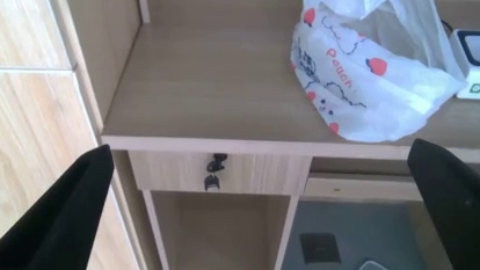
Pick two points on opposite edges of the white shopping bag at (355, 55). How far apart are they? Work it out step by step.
True size ≈ 22.5 cm
Edges: (298, 78), (440, 23)
Size in the image = √((440 - 298)² + (78 - 23)²) = 152 px
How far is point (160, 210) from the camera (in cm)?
73.5
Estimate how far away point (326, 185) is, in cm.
61.1
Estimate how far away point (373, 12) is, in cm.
62.7
